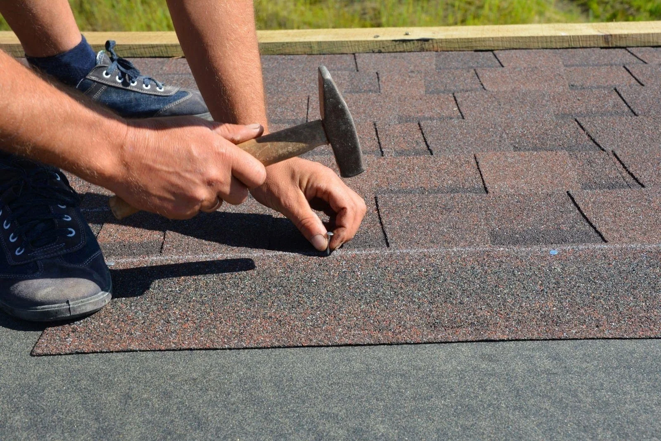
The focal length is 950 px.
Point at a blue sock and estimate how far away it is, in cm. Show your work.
Position in the image: (67, 63)
Endpoints: (33, 66), (96, 59)
Apparent span = sqrt((96 - 33)^2 + (66 - 59)^2) = 63 px
True span ≈ 9.1 cm
Distance from the camera = focal length * true span / apparent span = 950 * 9.1 / 63 = 137.2 cm
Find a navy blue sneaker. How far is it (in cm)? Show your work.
Position in the image: (137, 90)
Endpoints: (88, 73), (211, 117)
Apparent span = sqrt((211 - 88)^2 + (117 - 73)^2) = 131 px
True span ≈ 19.1 cm
Distance from the camera = focal length * true span / apparent span = 950 * 19.1 / 131 = 138.5 cm
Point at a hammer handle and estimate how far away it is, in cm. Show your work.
Position in the image: (260, 151)
Endpoints: (112, 209), (322, 129)
Apparent span = sqrt((322 - 112)^2 + (209 - 129)^2) = 225 px
True span ≈ 24.6 cm
Distance from the camera = focal length * true span / apparent span = 950 * 24.6 / 225 = 103.9 cm
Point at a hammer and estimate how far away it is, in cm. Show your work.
Position in the image: (300, 139)
Endpoints: (110, 209), (352, 120)
Apparent span = sqrt((352 - 110)^2 + (209 - 120)^2) = 258 px
True span ≈ 28.2 cm
Distance from the camera = focal length * true span / apparent span = 950 * 28.2 / 258 = 103.8 cm
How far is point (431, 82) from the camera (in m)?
1.634
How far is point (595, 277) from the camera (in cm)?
109.0
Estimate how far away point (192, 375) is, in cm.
98.4
